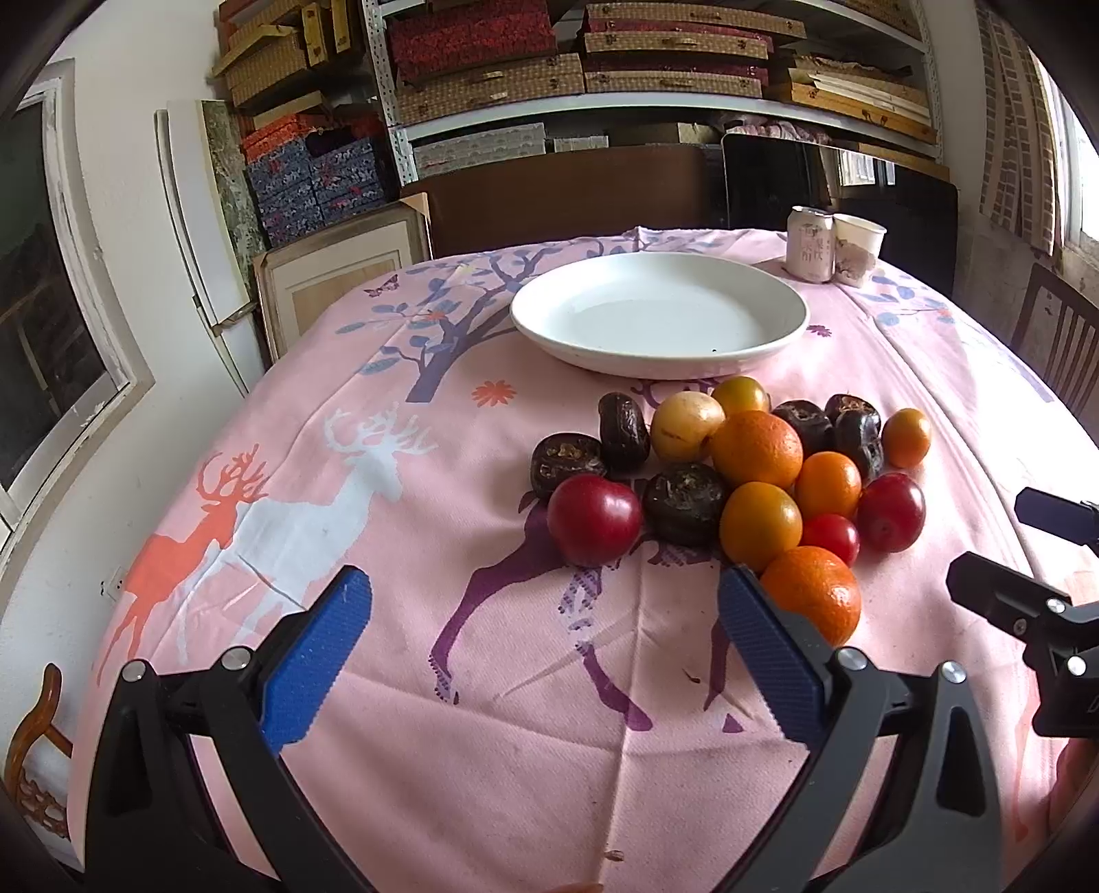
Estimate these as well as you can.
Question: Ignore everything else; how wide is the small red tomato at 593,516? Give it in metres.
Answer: Probably around 0.040 m.

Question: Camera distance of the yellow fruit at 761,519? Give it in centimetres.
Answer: Approximately 15.5 cm.

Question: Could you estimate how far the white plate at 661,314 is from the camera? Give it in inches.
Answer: Looks like 14.4 in.

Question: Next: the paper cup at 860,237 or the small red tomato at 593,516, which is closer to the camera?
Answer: I'd say the small red tomato.

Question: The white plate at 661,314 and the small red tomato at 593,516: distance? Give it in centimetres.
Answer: Approximately 26.4 cm.

